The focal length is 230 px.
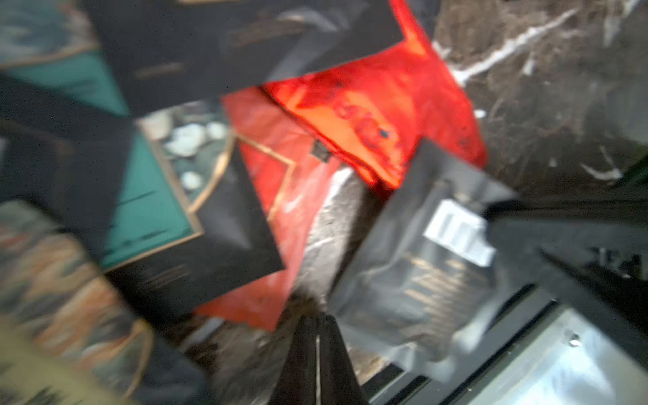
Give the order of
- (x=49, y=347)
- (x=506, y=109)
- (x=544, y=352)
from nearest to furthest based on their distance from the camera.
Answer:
(x=49, y=347)
(x=506, y=109)
(x=544, y=352)

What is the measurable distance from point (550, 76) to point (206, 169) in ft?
0.604

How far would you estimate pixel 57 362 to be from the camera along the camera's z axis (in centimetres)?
6.2

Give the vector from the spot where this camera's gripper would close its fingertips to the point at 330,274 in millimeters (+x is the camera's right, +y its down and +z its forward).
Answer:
(5, -20, 1)

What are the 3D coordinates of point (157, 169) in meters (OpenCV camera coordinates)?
(-0.044, -0.007, 0.062)

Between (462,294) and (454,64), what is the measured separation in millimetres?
97

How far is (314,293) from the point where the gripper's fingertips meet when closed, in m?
0.013

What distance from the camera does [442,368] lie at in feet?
0.374

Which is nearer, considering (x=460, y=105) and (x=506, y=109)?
(x=460, y=105)

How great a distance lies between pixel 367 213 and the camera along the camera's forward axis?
3.88 inches

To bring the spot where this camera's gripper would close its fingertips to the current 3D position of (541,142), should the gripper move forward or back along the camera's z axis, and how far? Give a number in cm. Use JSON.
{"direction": "forward", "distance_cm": 3.8}

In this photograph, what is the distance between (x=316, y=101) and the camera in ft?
0.232

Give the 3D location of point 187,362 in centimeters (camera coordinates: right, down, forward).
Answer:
(-4.4, 5.2, 7.6)

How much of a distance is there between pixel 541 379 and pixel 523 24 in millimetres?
223

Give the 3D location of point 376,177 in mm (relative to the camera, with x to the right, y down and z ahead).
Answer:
(22, -7, 88)

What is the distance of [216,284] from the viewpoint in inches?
2.96

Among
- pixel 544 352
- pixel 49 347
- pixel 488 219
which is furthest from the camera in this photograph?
pixel 544 352

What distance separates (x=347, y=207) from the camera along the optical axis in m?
0.095

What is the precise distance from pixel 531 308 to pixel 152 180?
225 millimetres

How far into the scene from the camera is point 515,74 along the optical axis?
0.118m

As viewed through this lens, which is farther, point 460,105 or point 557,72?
point 557,72

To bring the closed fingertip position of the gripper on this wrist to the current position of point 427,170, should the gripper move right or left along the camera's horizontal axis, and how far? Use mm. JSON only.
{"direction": "right", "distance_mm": 41}

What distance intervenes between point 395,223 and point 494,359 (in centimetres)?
14.2

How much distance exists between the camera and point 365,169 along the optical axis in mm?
86

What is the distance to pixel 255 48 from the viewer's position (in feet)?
0.200

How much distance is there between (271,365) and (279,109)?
0.094 metres
